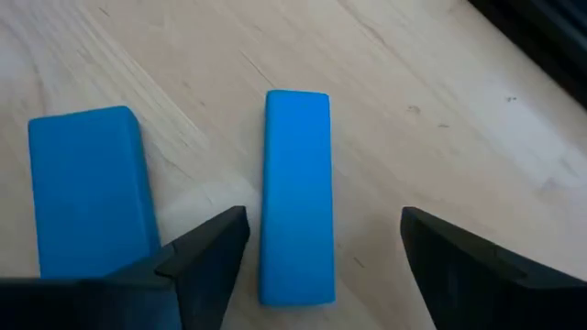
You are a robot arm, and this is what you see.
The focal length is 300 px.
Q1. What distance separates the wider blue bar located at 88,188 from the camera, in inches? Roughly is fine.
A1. Somewhere near 3 in.

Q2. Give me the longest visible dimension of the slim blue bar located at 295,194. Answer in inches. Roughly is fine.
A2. About 3 in.

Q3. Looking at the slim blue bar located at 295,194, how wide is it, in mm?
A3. 23 mm, roughly.

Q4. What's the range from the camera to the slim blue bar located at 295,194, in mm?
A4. Looks like 98 mm.

